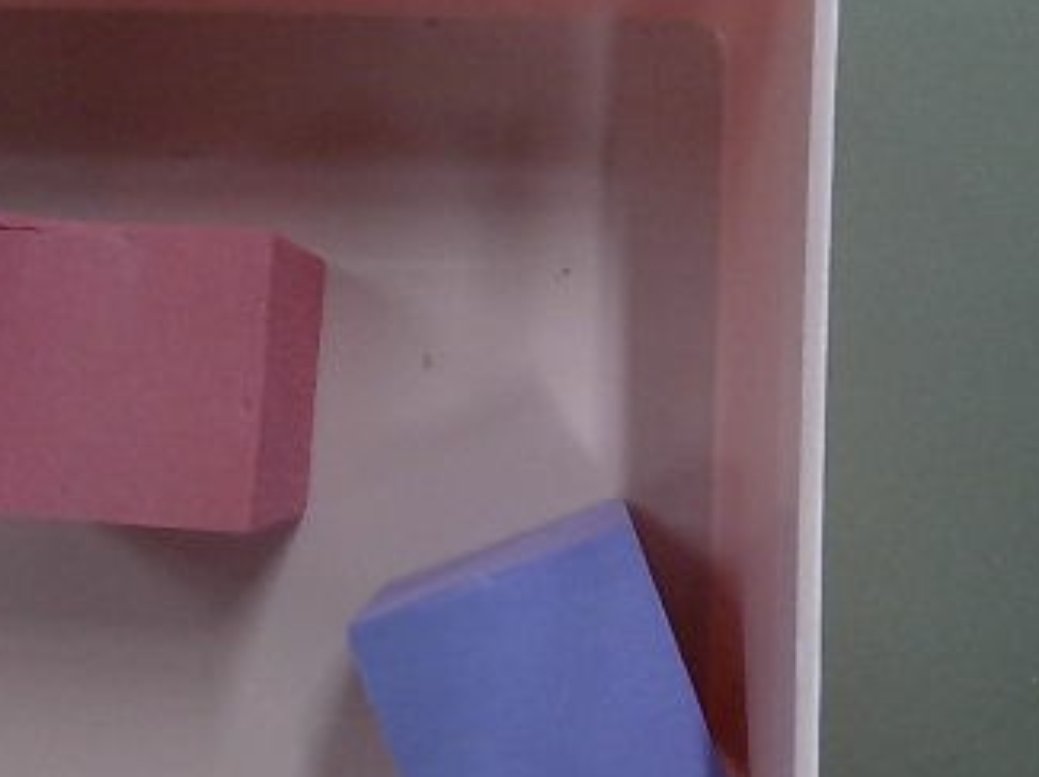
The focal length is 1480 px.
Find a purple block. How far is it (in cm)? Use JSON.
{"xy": [522, 663], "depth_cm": 29.6}
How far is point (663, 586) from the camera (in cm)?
35.4
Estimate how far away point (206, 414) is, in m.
0.300
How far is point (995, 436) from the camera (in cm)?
35.6
